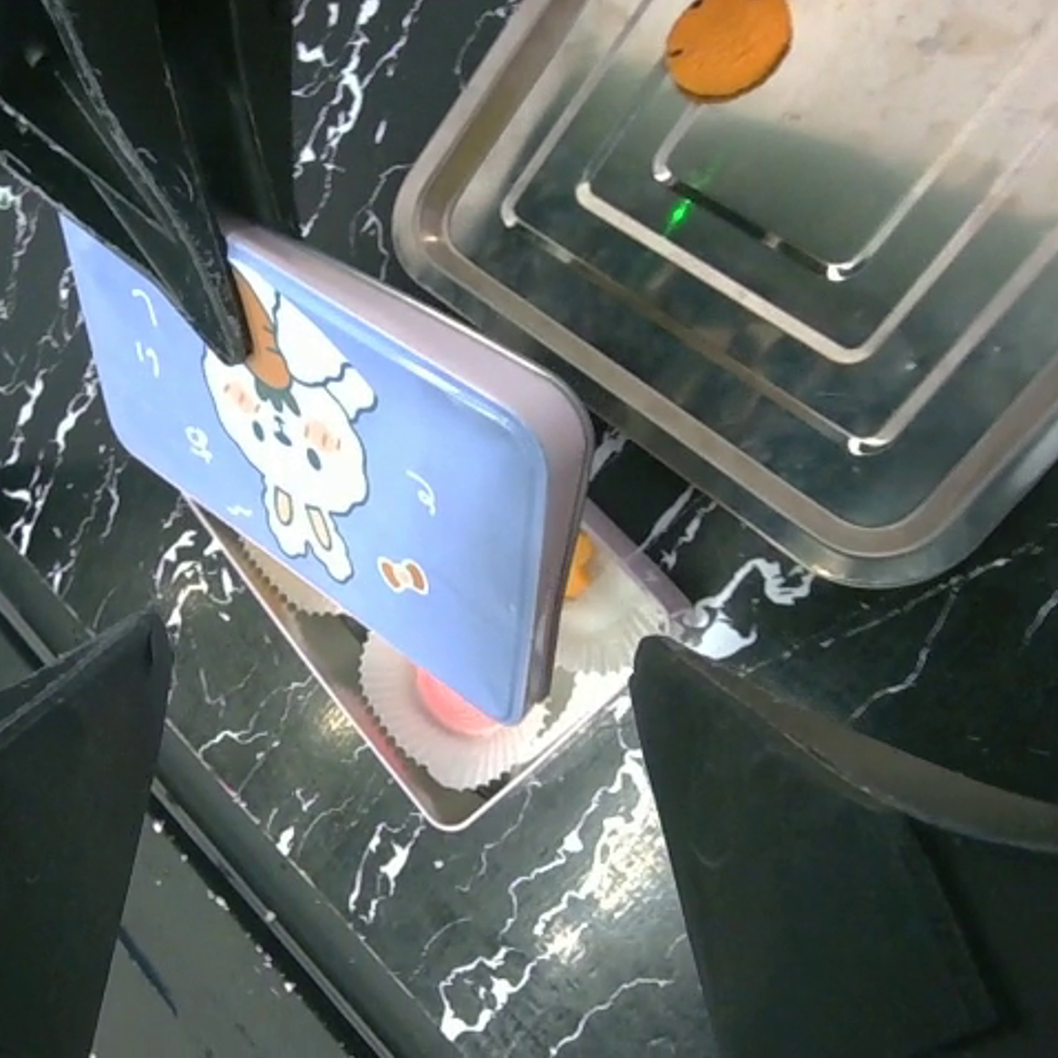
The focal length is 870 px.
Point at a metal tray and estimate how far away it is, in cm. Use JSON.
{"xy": [822, 283], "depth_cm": 30.5}
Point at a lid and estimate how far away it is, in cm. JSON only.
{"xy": [381, 449], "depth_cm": 20.0}
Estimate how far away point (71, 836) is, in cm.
10.7
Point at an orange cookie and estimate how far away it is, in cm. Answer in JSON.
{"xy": [729, 43], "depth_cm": 31.6}
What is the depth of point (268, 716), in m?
0.405
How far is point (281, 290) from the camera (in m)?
0.193
